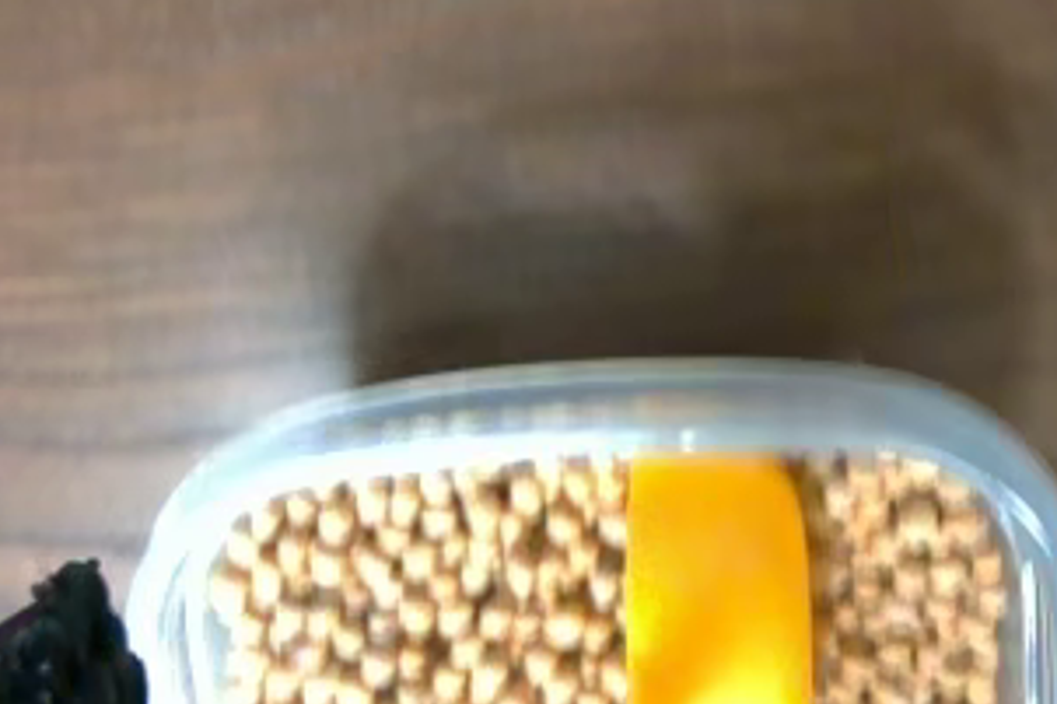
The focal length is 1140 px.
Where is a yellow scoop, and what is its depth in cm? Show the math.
Pixel: (719, 551)
Edges: (631, 661), (810, 661)
Span in pixels = 810 - 631 = 179 px
Real span ≈ 3.0 cm
Distance = focal length · real span / span in pixels = 1140 · 3.0 / 179 = 19.1 cm
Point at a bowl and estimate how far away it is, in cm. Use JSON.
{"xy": [502, 415], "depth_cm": 18.0}
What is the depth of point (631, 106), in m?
0.239
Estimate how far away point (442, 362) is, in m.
0.251
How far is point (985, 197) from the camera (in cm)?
24.1
